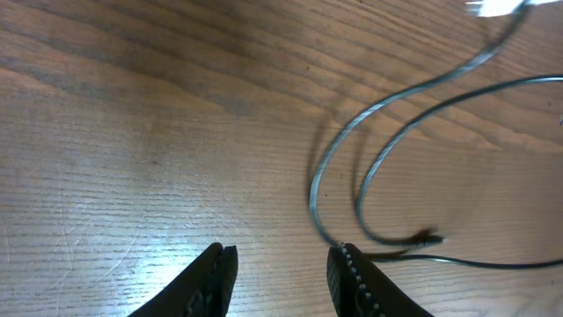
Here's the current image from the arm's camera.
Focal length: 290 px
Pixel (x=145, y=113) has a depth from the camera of 0.16 meters.
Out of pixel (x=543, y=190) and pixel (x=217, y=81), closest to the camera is pixel (x=217, y=81).
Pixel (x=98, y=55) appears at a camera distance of 0.15 meters.
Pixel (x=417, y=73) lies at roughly 0.24 meters from the camera.
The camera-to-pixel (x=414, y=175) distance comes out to 0.25 meters.
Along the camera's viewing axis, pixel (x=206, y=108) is 0.18 meters out.
